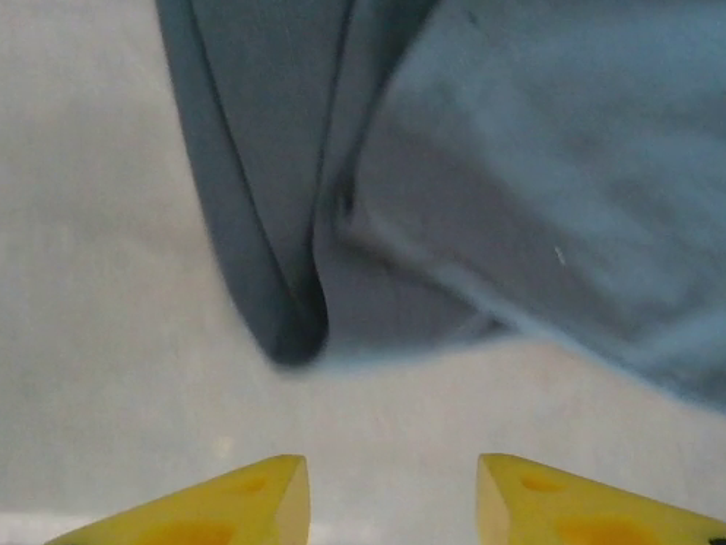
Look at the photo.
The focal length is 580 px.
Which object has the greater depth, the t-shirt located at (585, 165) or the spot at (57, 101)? the t-shirt located at (585, 165)
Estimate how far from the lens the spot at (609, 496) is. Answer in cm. 7.2 cm
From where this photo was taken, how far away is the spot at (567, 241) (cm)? 18.4 cm
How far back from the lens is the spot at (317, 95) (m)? 0.154 m
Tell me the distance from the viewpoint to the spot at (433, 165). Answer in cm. 16.8 cm
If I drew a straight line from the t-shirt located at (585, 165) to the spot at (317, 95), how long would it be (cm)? 8.6 cm
